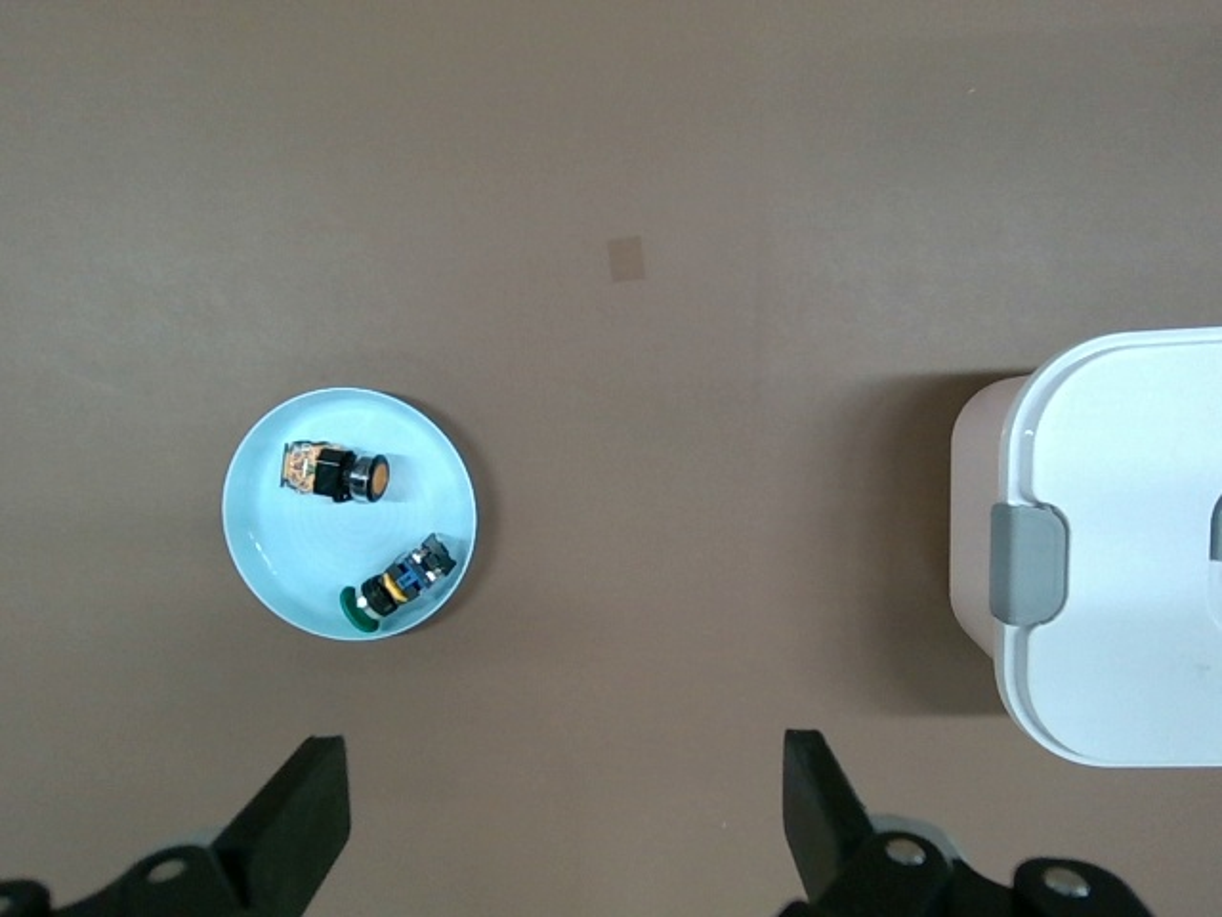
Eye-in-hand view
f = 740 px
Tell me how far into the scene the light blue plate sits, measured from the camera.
55.2 cm
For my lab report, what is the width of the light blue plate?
18.5 cm
